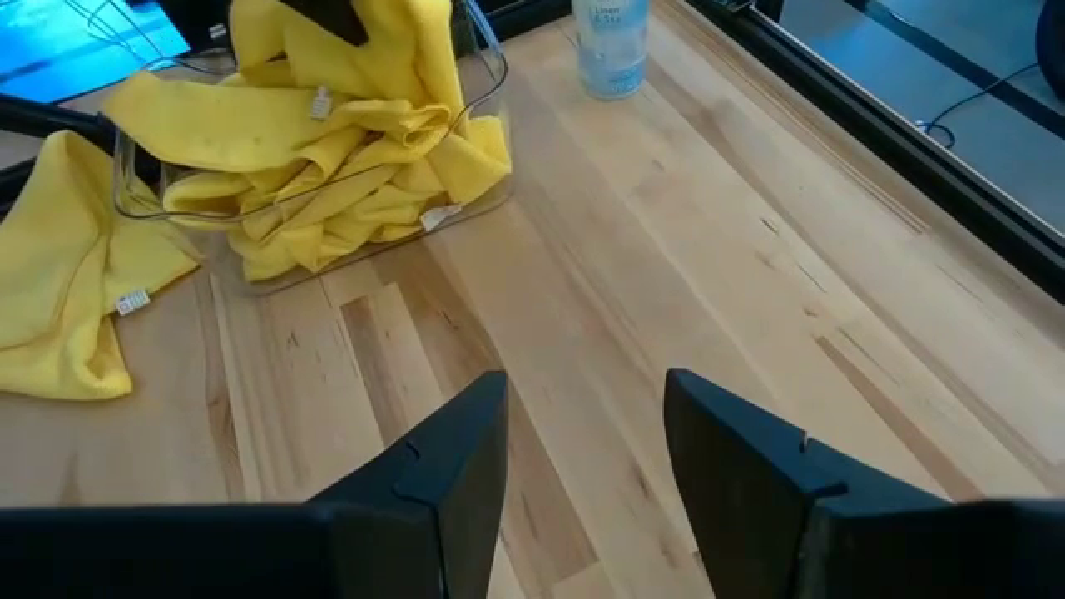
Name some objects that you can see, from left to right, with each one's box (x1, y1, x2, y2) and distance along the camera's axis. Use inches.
- yellow cloth: [0, 131, 195, 399], 16.6 in
- yellow cloth: [105, 0, 511, 280], 13.7 in
- clear plastic bin: [113, 0, 511, 295], 20.6 in
- clear plastic bottle: [572, 0, 649, 100], 16.4 in

